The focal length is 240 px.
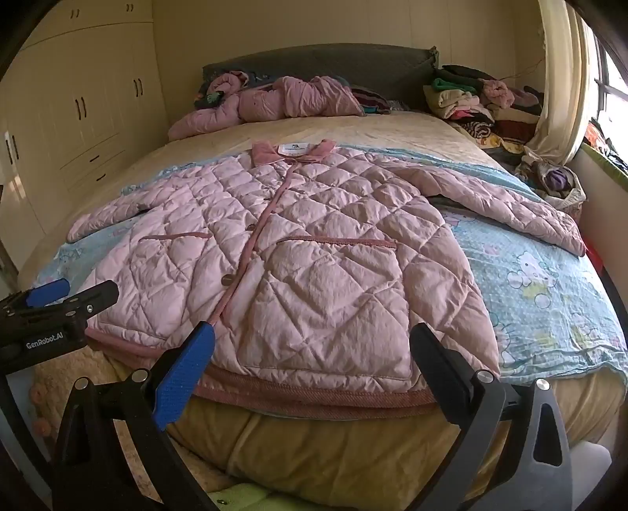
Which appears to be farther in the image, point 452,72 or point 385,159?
point 452,72

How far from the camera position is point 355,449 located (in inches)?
5.96

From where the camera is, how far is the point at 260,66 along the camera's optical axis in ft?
5.199

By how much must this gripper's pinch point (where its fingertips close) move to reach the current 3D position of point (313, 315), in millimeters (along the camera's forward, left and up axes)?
(77, 0, -14)

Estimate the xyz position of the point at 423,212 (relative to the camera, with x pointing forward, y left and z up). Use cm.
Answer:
(32.4, -16.3, 6.7)

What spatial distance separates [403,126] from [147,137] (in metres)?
2.557

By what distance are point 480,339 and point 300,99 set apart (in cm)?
144.9

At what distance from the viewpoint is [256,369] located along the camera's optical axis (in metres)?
0.186

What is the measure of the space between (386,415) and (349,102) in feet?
4.658

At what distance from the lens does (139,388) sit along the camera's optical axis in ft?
0.183

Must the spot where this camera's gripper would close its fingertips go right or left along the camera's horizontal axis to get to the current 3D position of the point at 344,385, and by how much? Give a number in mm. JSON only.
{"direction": "right", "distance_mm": 24}

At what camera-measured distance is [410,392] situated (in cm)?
16.1

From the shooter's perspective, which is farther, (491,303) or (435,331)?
(491,303)

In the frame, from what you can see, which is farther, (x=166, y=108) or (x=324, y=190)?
(x=166, y=108)

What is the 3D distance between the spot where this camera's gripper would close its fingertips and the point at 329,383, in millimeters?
78

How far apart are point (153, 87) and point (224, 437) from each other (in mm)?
3173

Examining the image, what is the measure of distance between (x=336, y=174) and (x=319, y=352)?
0.384 metres

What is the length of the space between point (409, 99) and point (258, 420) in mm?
2145

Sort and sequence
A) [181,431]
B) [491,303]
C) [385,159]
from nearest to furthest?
[181,431] → [491,303] → [385,159]

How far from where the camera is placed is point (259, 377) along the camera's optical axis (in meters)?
0.183

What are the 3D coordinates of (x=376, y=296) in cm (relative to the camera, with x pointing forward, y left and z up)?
(21.9, -6.1, -3.6)

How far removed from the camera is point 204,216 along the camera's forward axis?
0.358 meters

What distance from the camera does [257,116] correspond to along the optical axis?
4.309 ft

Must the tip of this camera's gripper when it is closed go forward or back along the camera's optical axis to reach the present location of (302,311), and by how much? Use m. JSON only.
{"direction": "forward", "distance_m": 0.081}

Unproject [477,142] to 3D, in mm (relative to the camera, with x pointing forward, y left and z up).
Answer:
(1157, -1064, 741)

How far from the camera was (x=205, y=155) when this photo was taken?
2.739ft

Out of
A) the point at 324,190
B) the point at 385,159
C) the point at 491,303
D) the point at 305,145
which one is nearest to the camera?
the point at 491,303
